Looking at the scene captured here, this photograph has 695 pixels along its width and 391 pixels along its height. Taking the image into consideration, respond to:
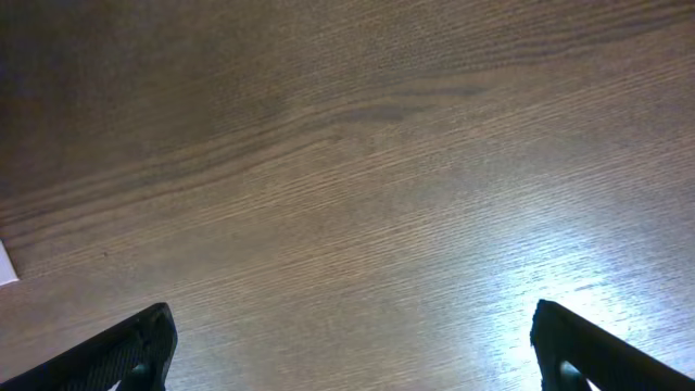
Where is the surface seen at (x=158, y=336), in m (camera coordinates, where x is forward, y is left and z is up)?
(0.088, 0.047, -0.036)

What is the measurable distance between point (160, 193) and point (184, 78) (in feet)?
0.272

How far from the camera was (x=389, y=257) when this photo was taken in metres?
0.247

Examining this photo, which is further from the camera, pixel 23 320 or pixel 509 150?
pixel 23 320

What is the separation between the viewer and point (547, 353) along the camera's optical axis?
86 mm

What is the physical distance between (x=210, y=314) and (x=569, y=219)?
0.862ft

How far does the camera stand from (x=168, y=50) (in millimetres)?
241

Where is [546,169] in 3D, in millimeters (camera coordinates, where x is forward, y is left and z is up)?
(235, -136, 16)

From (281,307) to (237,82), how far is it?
16.2 centimetres

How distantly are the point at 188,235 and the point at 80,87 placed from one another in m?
0.128

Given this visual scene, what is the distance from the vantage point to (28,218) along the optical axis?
258 mm

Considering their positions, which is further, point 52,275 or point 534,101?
point 52,275

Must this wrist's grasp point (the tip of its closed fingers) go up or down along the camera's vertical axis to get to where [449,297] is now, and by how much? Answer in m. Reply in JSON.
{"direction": "down", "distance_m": 0.038}

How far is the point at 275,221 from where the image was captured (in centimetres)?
24.9

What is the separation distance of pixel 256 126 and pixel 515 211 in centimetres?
18.6

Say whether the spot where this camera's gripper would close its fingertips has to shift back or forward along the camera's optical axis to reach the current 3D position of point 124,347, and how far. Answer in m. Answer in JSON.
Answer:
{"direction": "back", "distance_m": 0.020}

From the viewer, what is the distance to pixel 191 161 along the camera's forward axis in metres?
0.248

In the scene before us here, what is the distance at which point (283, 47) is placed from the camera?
0.776ft

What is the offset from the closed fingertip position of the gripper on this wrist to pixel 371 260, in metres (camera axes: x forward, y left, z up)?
(0.153, -0.020, -0.011)

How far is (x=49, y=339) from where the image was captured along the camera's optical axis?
0.268 m

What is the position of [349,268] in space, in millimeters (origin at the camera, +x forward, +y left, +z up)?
(250, -3, -53)

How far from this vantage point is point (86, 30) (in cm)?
24.2

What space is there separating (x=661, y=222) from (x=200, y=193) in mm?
317

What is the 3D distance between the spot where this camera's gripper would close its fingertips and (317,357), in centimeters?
18.5
